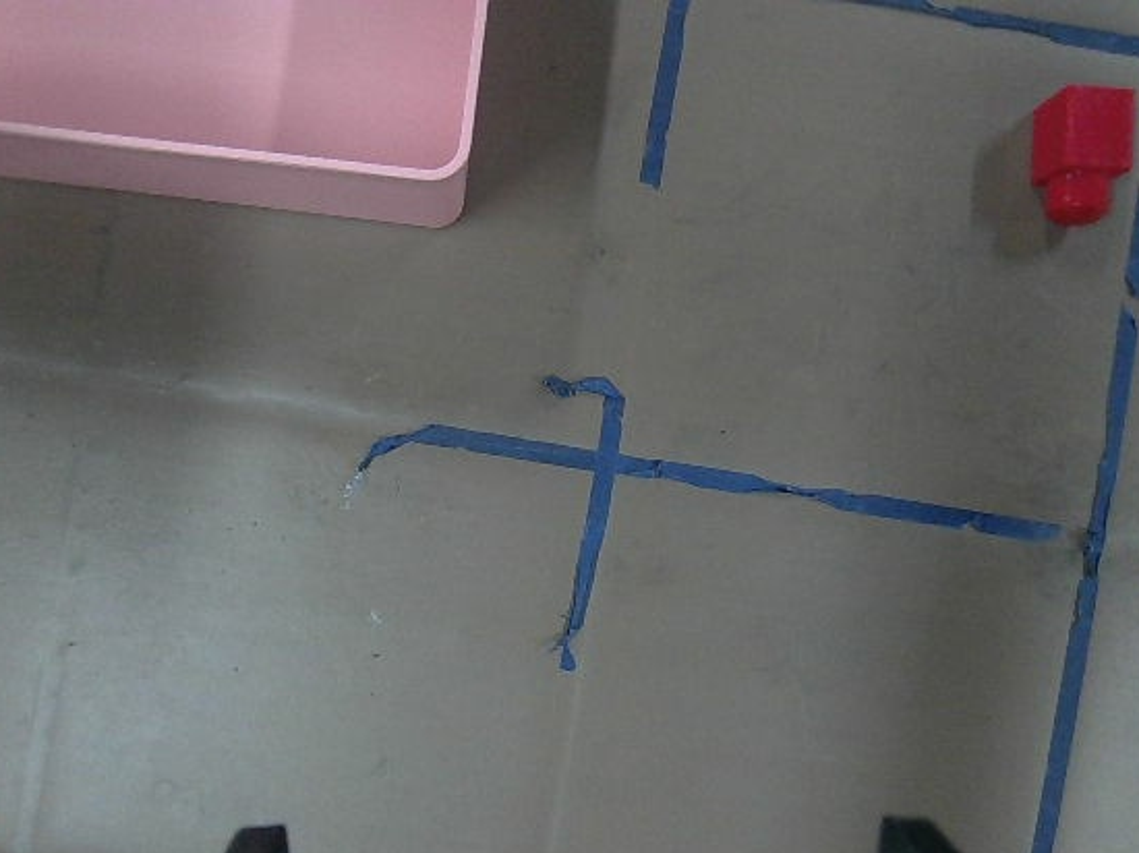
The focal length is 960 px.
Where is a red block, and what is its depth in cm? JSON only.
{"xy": [1079, 150], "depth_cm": 42.9}
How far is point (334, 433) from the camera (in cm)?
46.6
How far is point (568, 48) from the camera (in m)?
0.463
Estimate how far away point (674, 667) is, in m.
0.465
